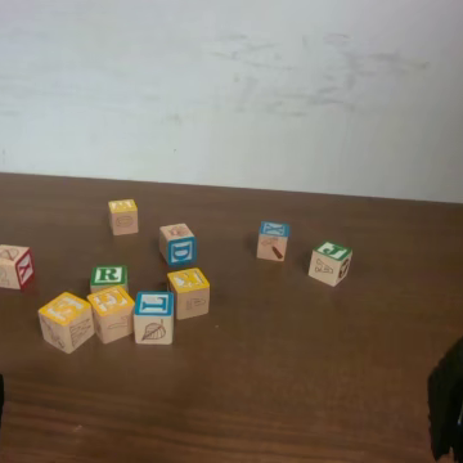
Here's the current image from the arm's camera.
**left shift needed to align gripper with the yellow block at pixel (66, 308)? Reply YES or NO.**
YES.

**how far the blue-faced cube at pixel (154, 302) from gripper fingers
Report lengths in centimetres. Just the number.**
24.9

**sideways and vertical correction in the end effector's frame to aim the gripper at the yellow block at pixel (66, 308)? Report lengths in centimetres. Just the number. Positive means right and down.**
-10.4, 12.3

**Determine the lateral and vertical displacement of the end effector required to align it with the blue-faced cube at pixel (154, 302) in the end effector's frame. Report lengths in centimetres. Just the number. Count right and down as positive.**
-3.5, 12.4

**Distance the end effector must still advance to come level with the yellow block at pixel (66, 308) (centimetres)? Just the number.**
20.4

